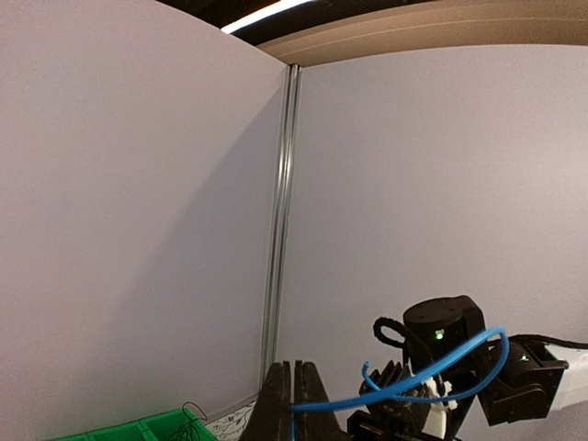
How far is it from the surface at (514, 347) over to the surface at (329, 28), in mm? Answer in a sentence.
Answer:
Measured in 3D, the distance from the surface at (514, 347) to the surface at (329, 28) is 2625 millimeters.
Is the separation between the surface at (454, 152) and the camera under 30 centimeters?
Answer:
no
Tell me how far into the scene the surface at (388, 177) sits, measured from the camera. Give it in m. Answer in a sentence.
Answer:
In this image, the depth of the surface at (388, 177) is roughly 0.644 meters.
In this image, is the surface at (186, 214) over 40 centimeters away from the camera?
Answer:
yes
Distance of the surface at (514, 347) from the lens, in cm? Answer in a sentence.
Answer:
The surface at (514, 347) has a depth from the camera of 23.8 centimeters.
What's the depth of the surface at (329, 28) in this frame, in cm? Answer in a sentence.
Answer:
The surface at (329, 28) has a depth from the camera of 225.2 centimeters.
